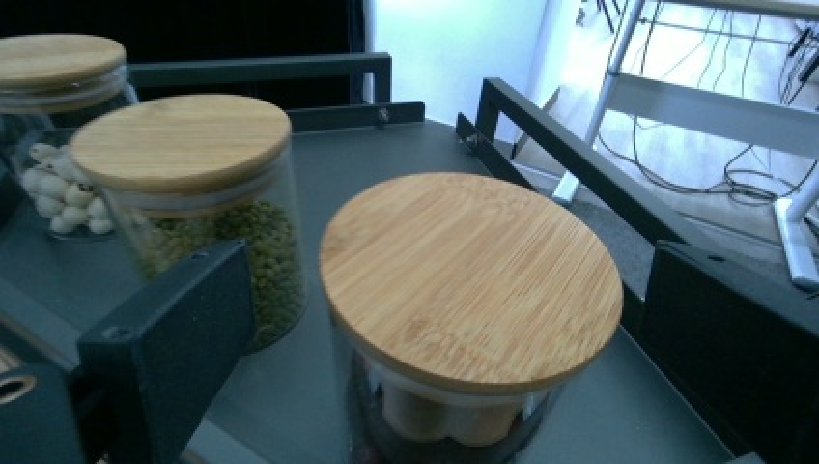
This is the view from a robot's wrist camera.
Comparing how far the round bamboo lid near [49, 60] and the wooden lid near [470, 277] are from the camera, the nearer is the wooden lid.
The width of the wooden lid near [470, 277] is 6.3 centimetres.
